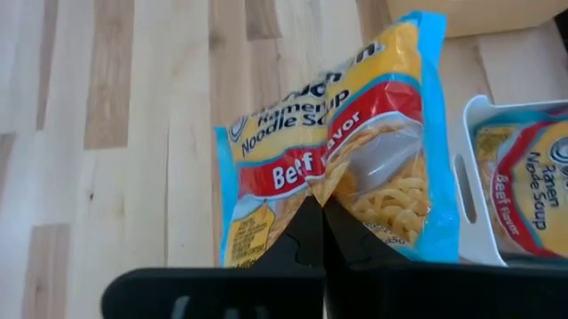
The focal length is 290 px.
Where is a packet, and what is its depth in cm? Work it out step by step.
Location: (521, 137)
Endpoints: (521, 112), (521, 256)
Size in the image = 256 − 112 = 144 px
Actual size ≈ 12.3 cm
Depth = focal length × actual size / size in the image = 290 × 12.3 / 144 = 24.8 cm
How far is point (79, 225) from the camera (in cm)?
27.8
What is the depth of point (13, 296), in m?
0.263
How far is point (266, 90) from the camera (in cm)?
31.3
